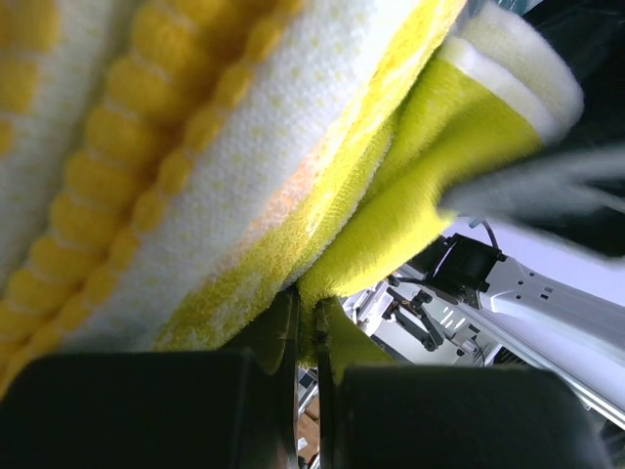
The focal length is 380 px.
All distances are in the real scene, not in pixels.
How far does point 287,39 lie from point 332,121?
0.75 inches

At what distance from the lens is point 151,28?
0.200ft

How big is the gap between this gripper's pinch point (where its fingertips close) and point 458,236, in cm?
44.7

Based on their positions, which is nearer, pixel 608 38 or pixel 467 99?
pixel 467 99

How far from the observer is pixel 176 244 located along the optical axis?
7.5cm

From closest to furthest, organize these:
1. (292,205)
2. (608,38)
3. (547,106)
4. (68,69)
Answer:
(68,69) < (292,205) < (547,106) < (608,38)

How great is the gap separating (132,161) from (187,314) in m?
0.035

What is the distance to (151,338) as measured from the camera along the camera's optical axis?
0.269ft

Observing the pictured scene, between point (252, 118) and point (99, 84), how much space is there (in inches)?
1.03

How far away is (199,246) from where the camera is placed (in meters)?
0.077

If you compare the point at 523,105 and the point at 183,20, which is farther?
the point at 523,105

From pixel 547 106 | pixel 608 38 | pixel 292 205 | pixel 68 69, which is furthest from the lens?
pixel 608 38

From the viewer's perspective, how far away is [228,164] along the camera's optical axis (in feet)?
0.233

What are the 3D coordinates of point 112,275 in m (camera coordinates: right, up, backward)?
(-0.039, -0.007, -0.073)

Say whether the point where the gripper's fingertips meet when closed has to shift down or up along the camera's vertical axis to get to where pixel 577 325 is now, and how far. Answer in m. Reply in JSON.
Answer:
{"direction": "down", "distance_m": 0.078}

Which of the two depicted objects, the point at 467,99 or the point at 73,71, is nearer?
the point at 73,71

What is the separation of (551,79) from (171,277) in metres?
0.122

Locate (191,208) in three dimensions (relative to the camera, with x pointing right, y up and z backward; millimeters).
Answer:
(-23, 6, -73)

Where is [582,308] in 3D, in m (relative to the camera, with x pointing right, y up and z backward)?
(0.303, -0.079, -0.425)

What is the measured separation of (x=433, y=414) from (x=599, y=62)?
17.2 cm

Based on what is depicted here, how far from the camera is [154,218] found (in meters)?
0.071

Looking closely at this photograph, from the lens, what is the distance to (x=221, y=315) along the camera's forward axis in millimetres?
95

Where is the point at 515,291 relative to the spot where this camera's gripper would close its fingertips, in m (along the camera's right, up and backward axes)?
(0.250, -0.047, -0.317)

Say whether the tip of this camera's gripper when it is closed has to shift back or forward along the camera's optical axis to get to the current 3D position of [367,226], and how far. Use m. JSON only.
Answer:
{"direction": "back", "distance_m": 0.020}

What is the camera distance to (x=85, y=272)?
0.074 metres

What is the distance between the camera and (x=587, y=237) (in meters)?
0.140
